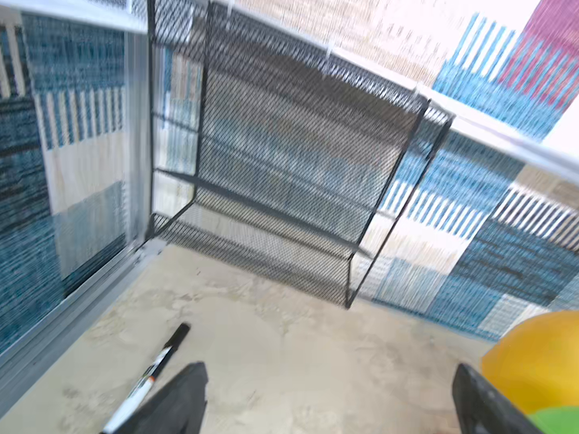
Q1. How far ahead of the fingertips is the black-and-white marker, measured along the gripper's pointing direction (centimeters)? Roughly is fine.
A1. Only counting the approach direction, the black-and-white marker is forward of the fingertip plane by 14 centimetres.

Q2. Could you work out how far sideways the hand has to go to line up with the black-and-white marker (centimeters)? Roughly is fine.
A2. The horizontal offset in the image from the tool tip to the black-and-white marker is 21 centimetres left.

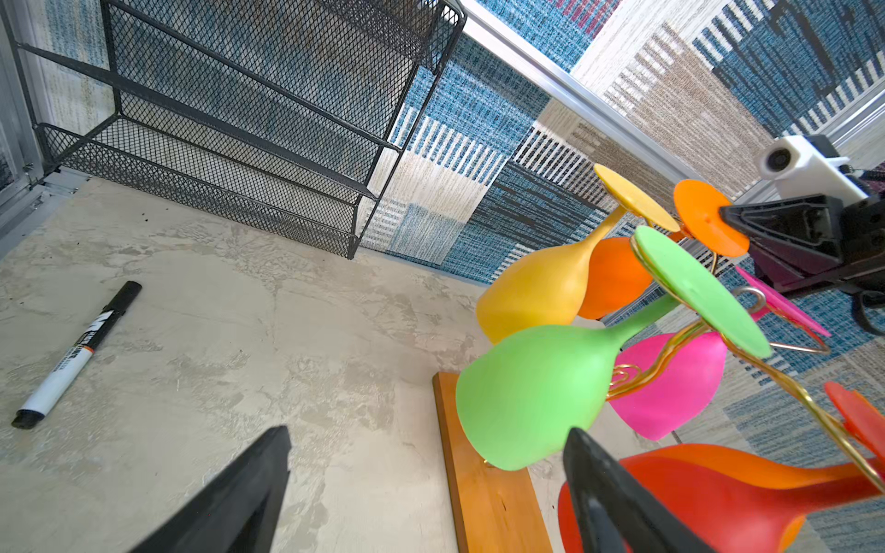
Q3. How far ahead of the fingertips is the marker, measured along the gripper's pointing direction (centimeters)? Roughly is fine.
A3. Only counting the approach direction, the marker is forward of the fingertip plane by 15 centimetres.

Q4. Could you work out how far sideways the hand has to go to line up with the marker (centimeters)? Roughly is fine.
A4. The horizontal offset in the image from the tool tip to the marker is 31 centimetres left.

